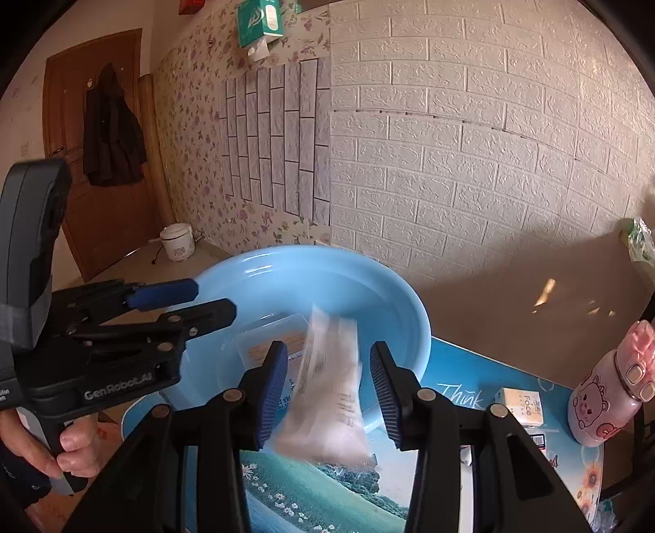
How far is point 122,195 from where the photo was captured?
1.408 meters

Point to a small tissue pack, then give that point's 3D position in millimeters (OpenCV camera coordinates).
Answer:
(520,406), at (215, 140, 193)

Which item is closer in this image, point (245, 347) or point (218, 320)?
point (218, 320)

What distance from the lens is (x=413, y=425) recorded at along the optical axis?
0.218ft

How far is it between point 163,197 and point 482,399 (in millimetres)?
2256

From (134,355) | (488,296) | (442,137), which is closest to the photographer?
(134,355)

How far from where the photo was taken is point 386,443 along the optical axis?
0.203 meters

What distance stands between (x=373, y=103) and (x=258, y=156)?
539mm

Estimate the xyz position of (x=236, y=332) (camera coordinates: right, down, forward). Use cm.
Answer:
(-11.7, 6.5, 30.2)

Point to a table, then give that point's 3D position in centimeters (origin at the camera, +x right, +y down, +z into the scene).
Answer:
(463, 377), at (16.6, 11.8, 26.0)

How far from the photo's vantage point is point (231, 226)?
4.203 feet

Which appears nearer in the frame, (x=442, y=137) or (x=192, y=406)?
(x=192, y=406)

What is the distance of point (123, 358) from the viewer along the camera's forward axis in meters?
0.073

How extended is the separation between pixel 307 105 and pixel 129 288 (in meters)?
0.777

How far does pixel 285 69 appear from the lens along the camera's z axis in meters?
0.617

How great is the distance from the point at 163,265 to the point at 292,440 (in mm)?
1824

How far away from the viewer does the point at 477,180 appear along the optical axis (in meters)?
0.502

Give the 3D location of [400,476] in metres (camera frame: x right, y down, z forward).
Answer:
(0.066, 0.178, 0.173)

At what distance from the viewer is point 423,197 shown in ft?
2.019

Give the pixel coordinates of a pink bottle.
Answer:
(610, 398)
